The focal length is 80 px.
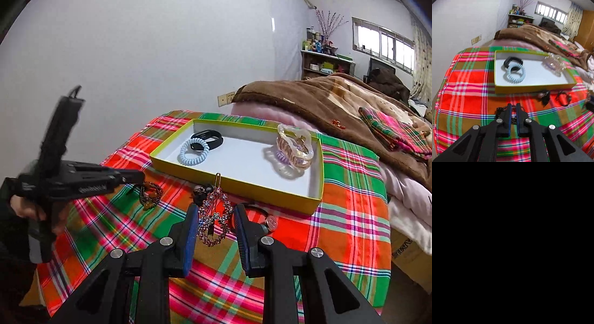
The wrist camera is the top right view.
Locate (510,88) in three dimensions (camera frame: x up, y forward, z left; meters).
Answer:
(-0.017, 0.161, 0.005)

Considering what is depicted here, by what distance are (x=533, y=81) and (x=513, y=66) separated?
0.072 metres

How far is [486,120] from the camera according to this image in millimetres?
132

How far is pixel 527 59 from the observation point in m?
0.284

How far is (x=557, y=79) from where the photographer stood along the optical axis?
240 millimetres

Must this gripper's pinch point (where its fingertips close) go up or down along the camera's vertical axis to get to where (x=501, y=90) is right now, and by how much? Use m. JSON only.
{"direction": "up", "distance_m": 0.023}

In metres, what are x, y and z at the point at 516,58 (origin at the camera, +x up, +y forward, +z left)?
(0.077, 0.256, -0.013)

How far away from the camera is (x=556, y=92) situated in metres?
0.204

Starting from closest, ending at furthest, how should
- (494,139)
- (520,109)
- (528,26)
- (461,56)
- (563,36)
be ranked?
1. (494,139)
2. (520,109)
3. (461,56)
4. (528,26)
5. (563,36)

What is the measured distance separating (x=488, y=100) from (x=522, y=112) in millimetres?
96

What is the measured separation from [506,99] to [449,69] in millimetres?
228

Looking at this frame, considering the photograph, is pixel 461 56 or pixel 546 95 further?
pixel 461 56

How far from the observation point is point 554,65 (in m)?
0.260

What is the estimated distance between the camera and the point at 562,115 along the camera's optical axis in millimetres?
156

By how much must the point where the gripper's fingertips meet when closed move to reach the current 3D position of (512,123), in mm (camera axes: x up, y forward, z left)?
(-43, 8, 1)

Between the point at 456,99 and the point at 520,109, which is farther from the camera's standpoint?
the point at 456,99

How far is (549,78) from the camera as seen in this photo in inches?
9.33

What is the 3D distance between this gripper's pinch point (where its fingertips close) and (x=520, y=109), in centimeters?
3.4

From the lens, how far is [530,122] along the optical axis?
0.238 ft

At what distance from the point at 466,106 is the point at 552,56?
307 mm

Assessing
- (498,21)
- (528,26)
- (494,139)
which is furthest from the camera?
(498,21)

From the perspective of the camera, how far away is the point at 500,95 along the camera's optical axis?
0.566 feet

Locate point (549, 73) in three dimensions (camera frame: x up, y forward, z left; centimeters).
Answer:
(2.6, 25.1, -12.9)

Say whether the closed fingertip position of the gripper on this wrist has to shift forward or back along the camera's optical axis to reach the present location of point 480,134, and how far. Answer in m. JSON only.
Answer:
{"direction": "back", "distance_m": 0.070}

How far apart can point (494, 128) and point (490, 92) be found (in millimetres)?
118

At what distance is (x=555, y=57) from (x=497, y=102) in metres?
0.273

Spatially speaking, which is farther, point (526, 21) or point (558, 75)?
point (526, 21)
